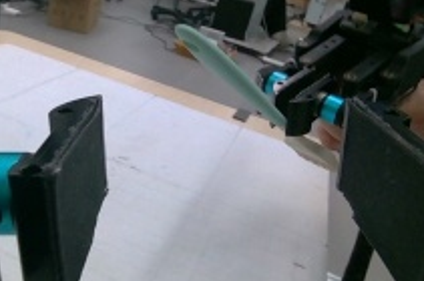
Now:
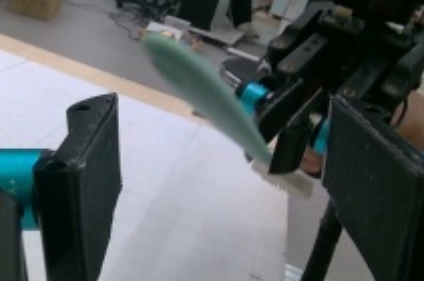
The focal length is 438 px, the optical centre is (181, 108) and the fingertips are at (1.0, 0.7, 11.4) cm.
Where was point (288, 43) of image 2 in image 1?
[311, 42]
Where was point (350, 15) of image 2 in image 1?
[366, 18]
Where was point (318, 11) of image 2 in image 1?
[340, 17]
